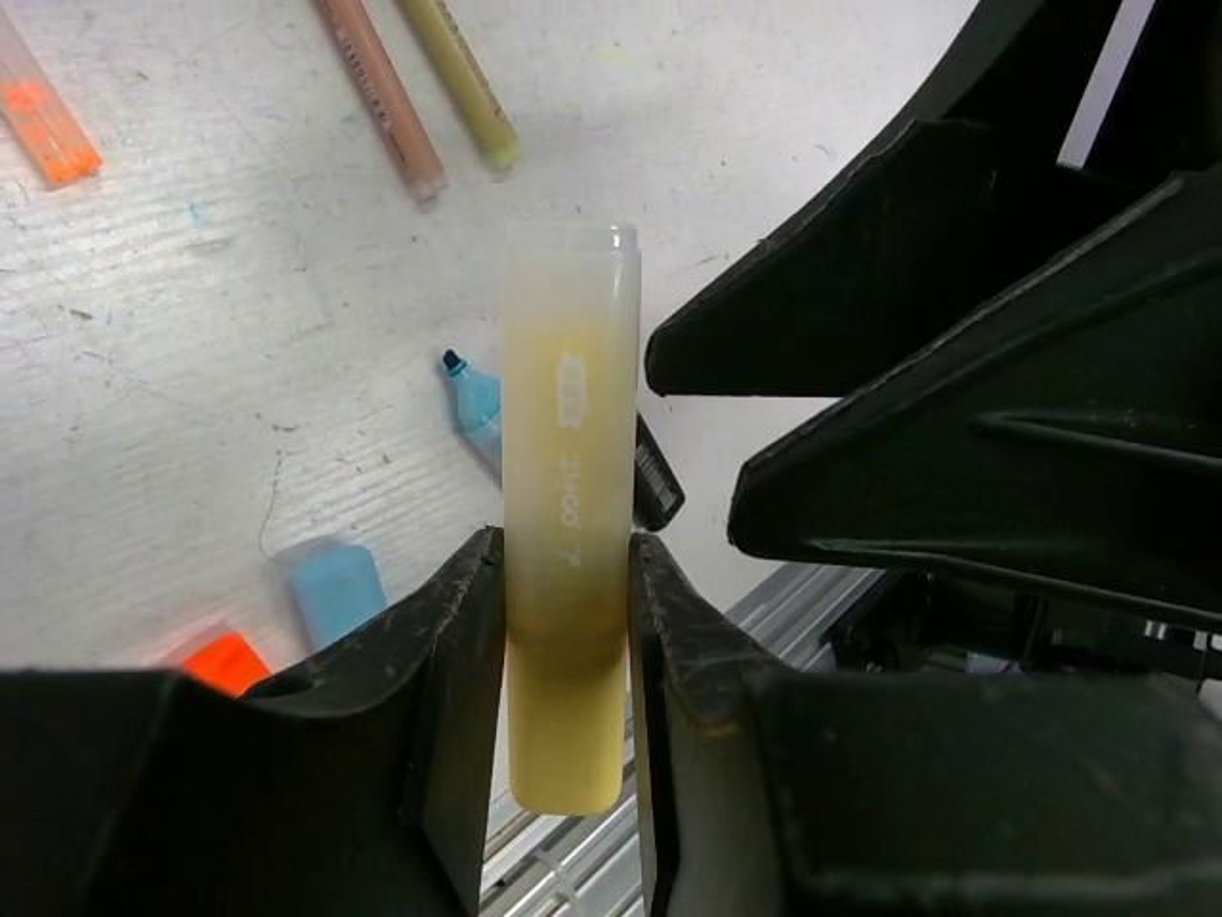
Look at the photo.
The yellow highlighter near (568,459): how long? Maybe 11.1cm.
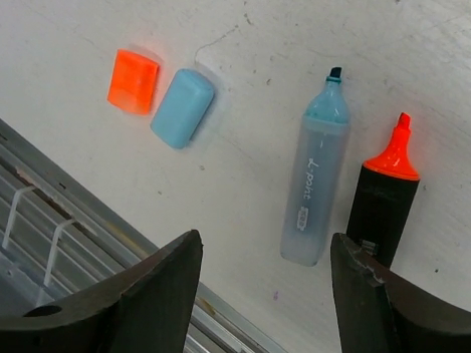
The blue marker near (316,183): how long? Maybe 10.2cm.
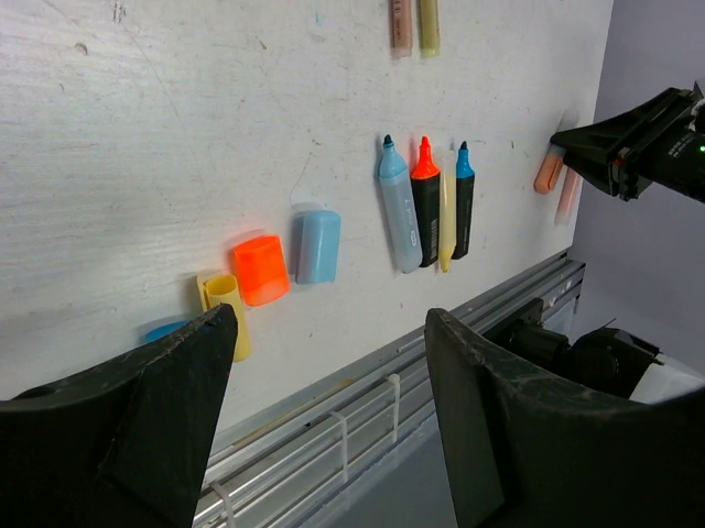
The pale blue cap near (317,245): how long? Maybe 4.1cm.
